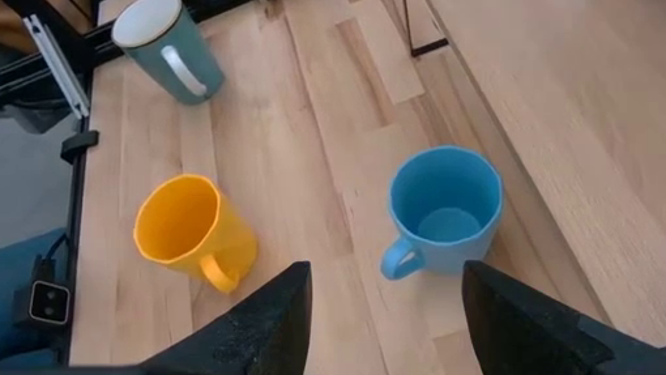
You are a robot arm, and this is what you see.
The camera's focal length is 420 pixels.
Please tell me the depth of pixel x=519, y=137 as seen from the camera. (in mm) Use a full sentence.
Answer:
Along the camera's viewing axis, pixel x=519, y=137 is 277 millimeters out.
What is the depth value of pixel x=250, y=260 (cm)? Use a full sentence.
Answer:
The estimated depth of pixel x=250, y=260 from the camera is 45.1 centimeters.
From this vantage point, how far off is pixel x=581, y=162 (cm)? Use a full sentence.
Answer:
The camera sees pixel x=581, y=162 at a depth of 25.5 centimeters.
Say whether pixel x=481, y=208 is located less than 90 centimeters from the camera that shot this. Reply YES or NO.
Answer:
YES.
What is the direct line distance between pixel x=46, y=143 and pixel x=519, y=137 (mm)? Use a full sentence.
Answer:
Pixel x=46, y=143 and pixel x=519, y=137 are 2237 millimeters apart.
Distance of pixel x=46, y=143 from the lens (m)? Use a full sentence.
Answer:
The range from the camera to pixel x=46, y=143 is 1.989 meters.
